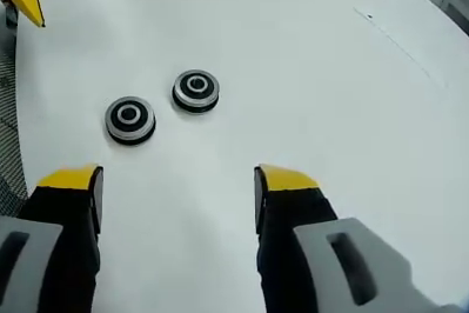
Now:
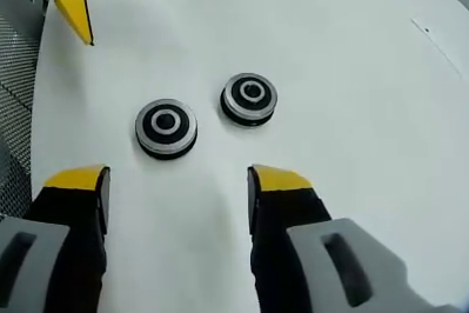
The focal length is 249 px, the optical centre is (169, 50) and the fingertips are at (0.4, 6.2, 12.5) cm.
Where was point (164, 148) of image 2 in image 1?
[130, 135]
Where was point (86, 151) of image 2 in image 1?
[65, 142]
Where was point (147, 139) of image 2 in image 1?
[115, 129]
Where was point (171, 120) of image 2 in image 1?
[132, 113]
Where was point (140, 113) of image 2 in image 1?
[108, 109]
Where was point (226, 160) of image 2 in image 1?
[183, 143]
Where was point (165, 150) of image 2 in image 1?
[130, 136]
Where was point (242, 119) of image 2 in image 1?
[191, 107]
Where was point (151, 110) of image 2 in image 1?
[116, 106]
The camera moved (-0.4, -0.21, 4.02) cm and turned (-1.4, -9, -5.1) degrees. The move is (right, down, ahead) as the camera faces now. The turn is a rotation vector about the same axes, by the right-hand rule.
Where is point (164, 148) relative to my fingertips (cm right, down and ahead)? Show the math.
Match in image 1: (130, 135)
Lens distortion: small
Without the rotation = (130, 135) rotated by (1.4, 9, 5.1) degrees = (163, 125)
Parallax in y = 125 − 148 = -23 px
Pixels from centre = 125 − 50 = 75 px
Depth = (focal length × move down − pixels from centre × move ahead) ÷ parallax = (249 × (-0.21) − 75 × 4.02) ÷ (-23) = (-52.29 − 301.5) ÷ (-23) = -353.79 ÷ (-23) = 15.4 cm
Right of the camera ≈ -0.3 cm
Down from the camera ≈ 6.3 cm
Offset = (right, down, depth) − fingertips = (-0.3, 6.3, 15.4) − (0.4, 6.2, 12.5) = (-0.7, 0.1, 2.9) cm
Would the fingertips close on that exact spot? no
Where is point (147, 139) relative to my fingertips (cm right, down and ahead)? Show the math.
Match in image 1: (115, 129)
Lens distortion: small
Without the rotation = (115, 129) rotated by (1.4, 9, 5.1) degrees = (149, 117)
Parallax in y = 117 − 139 = -22 px
Pixels from centre = 117 − 50 = 67 px
Depth = (focal length × move down − pixels from centre × move ahead) ÷ parallax = (249 × (-0.21) − 67 × 4.02) ÷ (-22) = (-52.29 − 269.34) ÷ (-22) = -321.63 ÷ (-22) = 14.6 cm
Right of the camera ≈ -1.4 cm
Down from the camera ≈ 5.4 cm
Offset = (right, down, depth) − fingertips = (-1.4, 5.4, 14.6) − (0.4, 6.2, 12.5) = (-1.8, -0.8, 2.1) cm
Would the fingertips close on that exact spot? no
